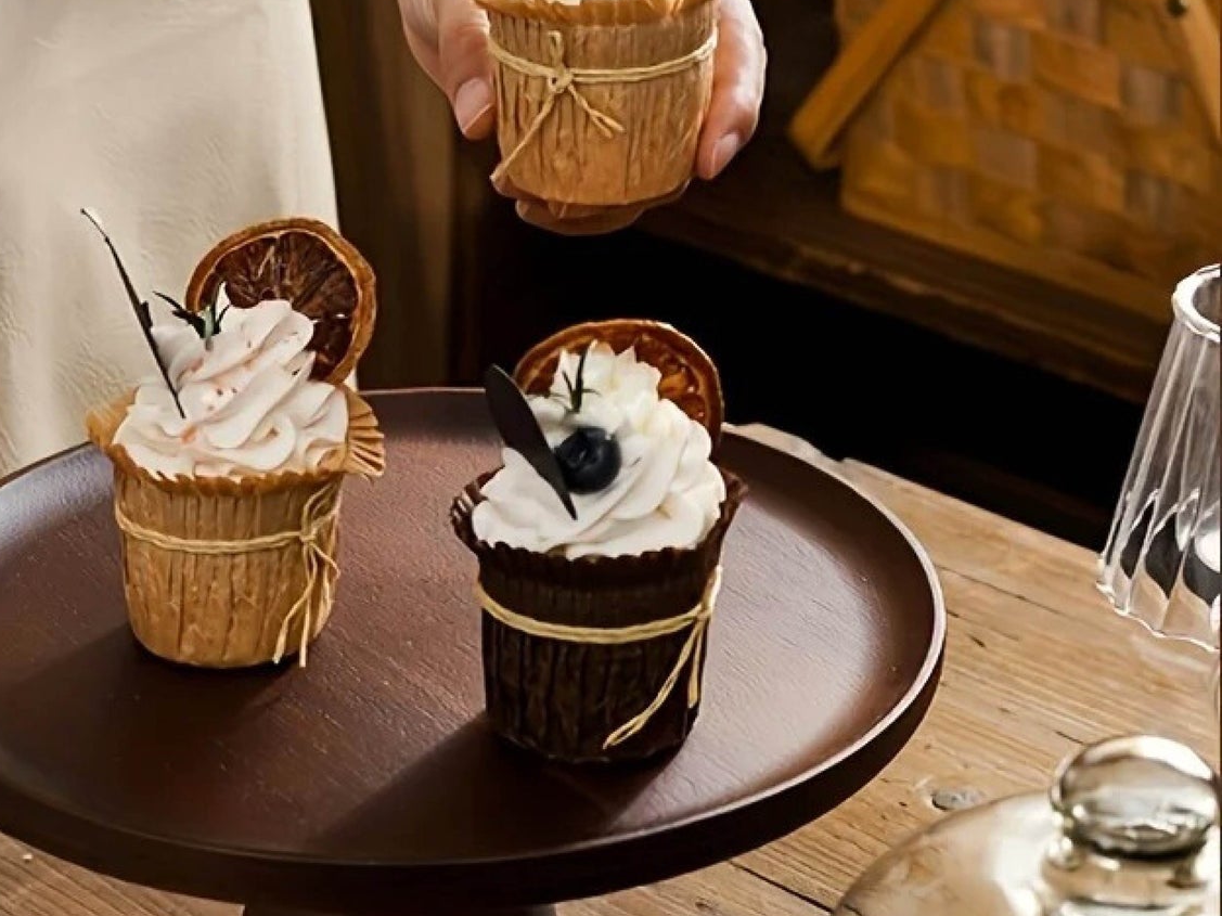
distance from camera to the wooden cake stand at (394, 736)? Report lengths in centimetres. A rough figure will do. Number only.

101

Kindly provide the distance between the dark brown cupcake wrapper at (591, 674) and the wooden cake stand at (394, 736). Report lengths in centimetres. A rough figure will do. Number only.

6

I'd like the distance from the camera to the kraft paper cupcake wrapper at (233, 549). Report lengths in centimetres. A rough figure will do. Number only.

106

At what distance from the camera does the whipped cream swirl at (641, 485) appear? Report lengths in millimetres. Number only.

1009

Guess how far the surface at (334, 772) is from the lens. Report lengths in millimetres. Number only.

989

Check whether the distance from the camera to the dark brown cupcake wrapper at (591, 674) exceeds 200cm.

no

